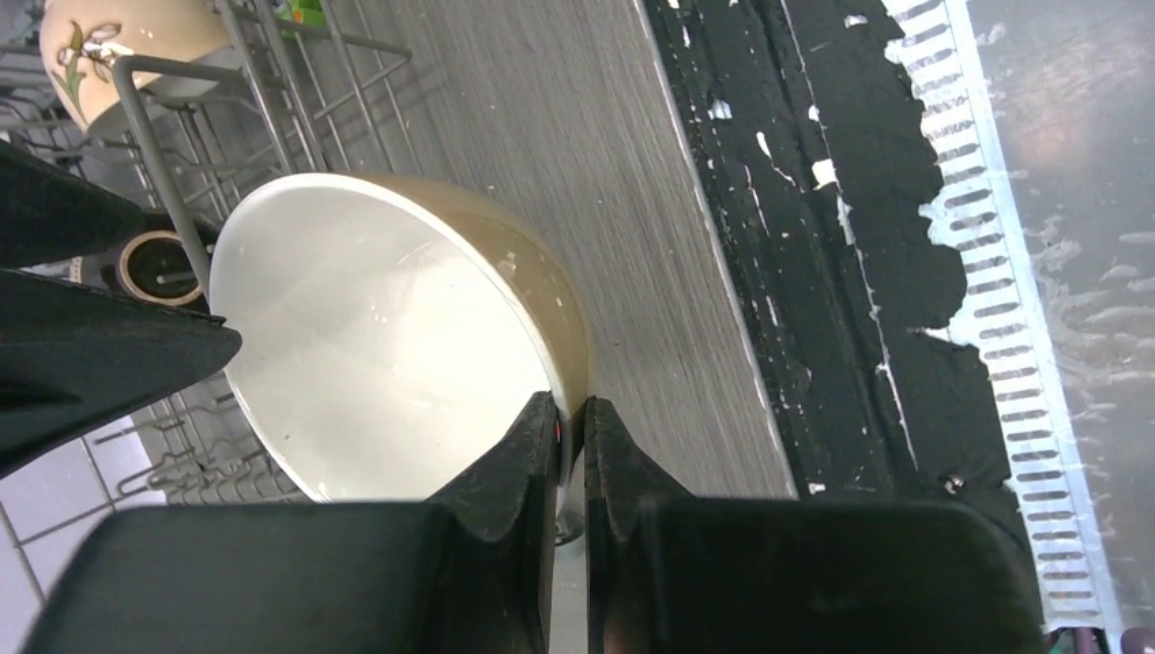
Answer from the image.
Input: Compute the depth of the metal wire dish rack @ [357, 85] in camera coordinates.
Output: 40.3 centimeters.
